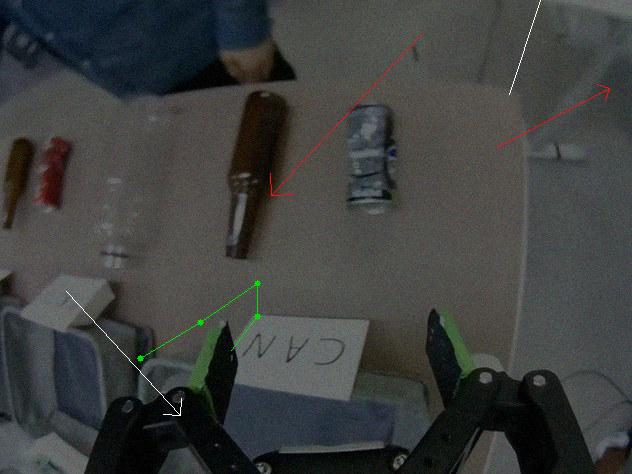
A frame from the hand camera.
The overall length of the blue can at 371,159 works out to 5 in.
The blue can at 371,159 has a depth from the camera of 14 in.
